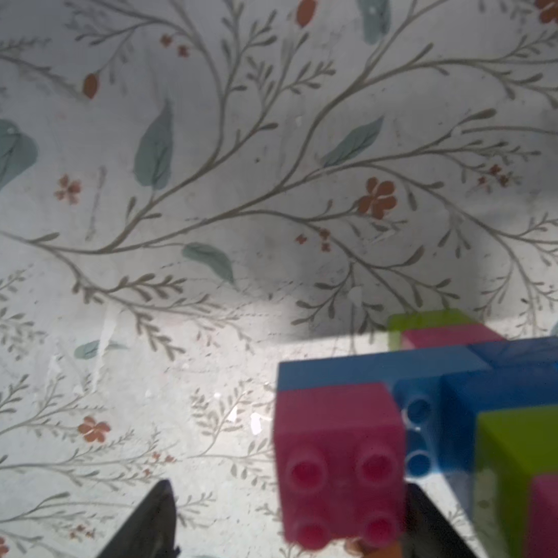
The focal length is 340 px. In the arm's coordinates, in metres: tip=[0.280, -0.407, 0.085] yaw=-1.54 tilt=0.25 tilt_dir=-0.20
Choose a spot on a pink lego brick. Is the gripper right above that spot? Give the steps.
Pink lego brick: at (340, 435)
Where the gripper would land: (297, 502)
Error right in the image ≈ 0.010 m
Error up in the image ≈ 0.026 m
Image right, in the arm's axes = (cos(yaw), sin(yaw)) = (cos(-1.54), sin(-1.54)) = (0.031, -1.000)
Image up, in the arm's axes = (-sin(yaw), cos(yaw)) = (1.000, 0.031)
Move = error right × image right + error up × image up = 0.010 × (0.031, -1.000) + 0.026 × (1.000, 0.031) = (0.026, -0.009) m
Goal = tip + move = (0.280, -0.407) + (0.026, -0.009) = (0.306, -0.416) m
Distance to move = √(0.026² + (-0.009)²) = 0.028 m
Lined up (within 0.02 m)? 0.028 ≥ 0.02, so no
